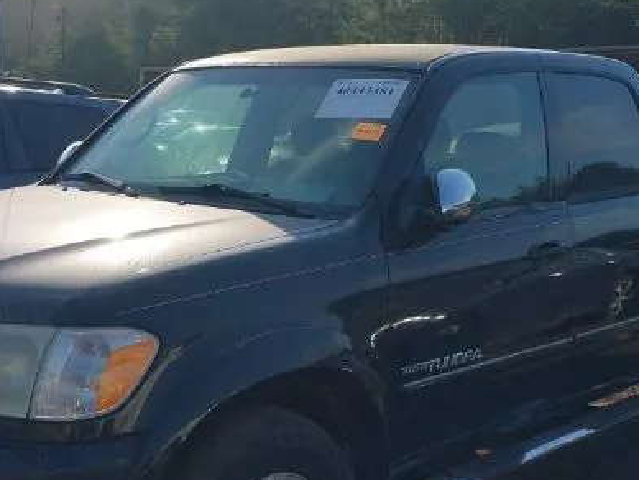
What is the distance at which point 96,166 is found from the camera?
474 centimetres

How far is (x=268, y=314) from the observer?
3.39m

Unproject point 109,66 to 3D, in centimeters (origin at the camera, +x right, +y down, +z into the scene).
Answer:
(-1235, -1015, 6819)

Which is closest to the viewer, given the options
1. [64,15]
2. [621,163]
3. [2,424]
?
[2,424]

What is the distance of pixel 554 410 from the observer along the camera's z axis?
4.81 m

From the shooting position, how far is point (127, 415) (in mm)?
3014

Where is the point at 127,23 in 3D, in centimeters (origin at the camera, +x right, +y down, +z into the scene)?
(-1179, -1321, 7134)

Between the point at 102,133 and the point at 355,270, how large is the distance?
174 cm

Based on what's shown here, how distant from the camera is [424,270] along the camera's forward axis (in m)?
3.96

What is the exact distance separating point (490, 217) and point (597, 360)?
3.33 ft

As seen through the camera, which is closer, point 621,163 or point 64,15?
point 621,163

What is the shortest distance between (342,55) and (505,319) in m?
1.23

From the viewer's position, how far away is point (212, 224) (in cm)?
371

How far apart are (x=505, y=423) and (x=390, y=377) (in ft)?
2.81

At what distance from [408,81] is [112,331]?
172 centimetres

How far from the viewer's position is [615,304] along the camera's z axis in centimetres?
502

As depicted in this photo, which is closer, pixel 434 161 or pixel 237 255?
pixel 237 255

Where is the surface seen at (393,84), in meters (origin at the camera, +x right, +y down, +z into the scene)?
(0.27, -0.57, 4.29)

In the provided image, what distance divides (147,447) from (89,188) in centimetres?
176

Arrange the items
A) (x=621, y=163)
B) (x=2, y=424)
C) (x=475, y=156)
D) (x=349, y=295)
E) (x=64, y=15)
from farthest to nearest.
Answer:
(x=64, y=15), (x=621, y=163), (x=475, y=156), (x=349, y=295), (x=2, y=424)

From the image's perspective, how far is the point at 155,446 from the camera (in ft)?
9.96

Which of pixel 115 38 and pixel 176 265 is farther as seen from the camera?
pixel 115 38

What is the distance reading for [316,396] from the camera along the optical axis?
3654mm
